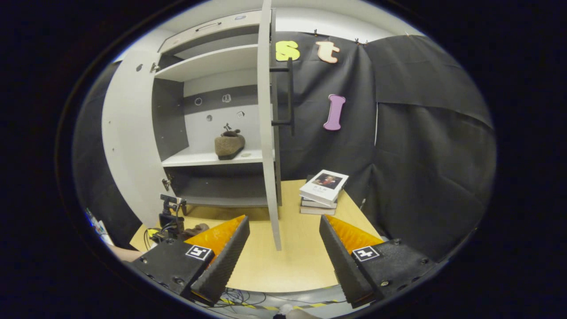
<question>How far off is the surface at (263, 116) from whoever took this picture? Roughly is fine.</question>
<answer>7 inches.</answer>
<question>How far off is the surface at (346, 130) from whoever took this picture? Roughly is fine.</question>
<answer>37 inches.</answer>
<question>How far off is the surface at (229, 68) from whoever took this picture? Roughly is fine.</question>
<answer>20 inches.</answer>
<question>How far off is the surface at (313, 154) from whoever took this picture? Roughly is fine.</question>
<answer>39 inches.</answer>
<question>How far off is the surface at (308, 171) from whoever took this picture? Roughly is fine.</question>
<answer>41 inches.</answer>
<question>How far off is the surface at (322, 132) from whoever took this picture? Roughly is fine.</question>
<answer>37 inches.</answer>
